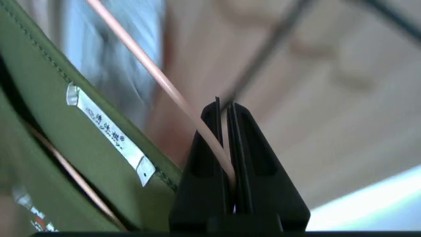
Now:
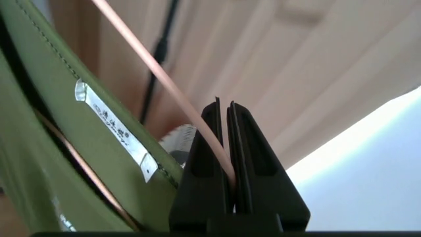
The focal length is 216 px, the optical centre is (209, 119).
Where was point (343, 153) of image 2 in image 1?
[372, 205]
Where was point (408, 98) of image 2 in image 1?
out of view
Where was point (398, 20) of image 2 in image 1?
out of view
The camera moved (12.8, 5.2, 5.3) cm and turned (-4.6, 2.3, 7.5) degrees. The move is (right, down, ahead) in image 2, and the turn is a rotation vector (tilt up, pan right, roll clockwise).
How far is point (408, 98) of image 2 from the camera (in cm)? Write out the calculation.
Match in image 1: out of view, so can't triangulate
Depth by eye: about 75.6 cm
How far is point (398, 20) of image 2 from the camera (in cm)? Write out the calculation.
Match in image 1: out of view, so can't triangulate
Depth by eye: about 66.0 cm
